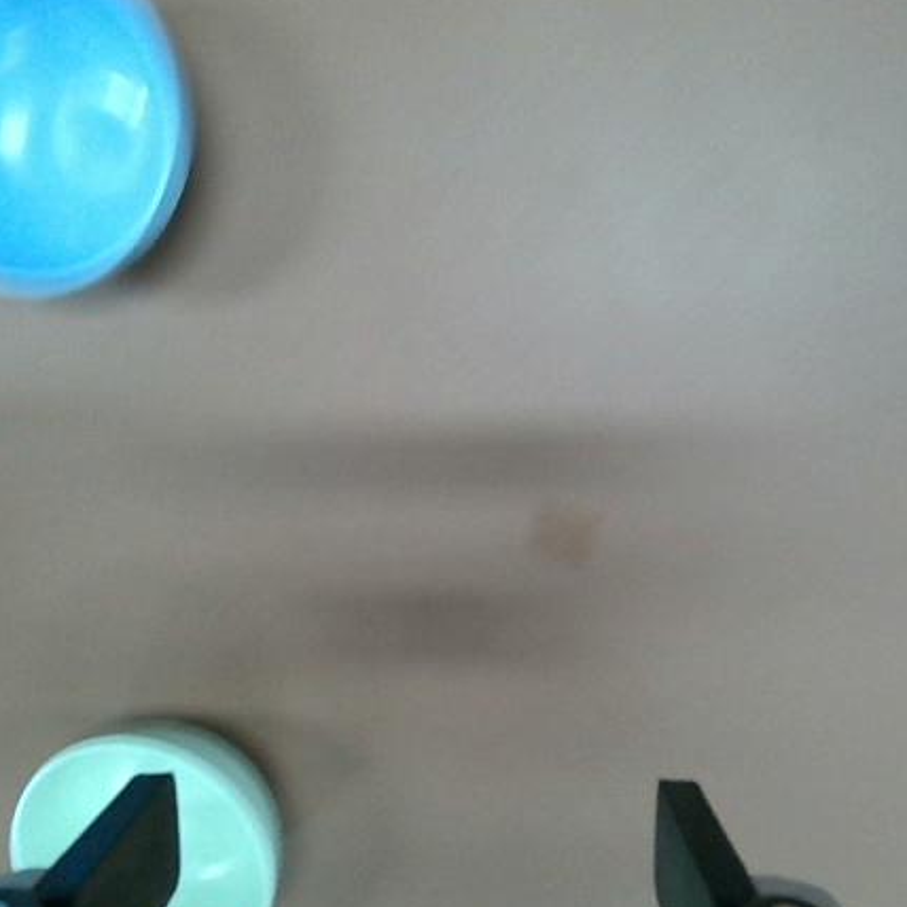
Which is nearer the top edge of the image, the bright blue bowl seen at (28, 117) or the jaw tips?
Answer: The bright blue bowl seen at (28, 117)
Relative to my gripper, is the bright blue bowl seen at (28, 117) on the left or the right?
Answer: Left
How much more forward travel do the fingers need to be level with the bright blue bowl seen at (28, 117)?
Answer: About 8.5 in
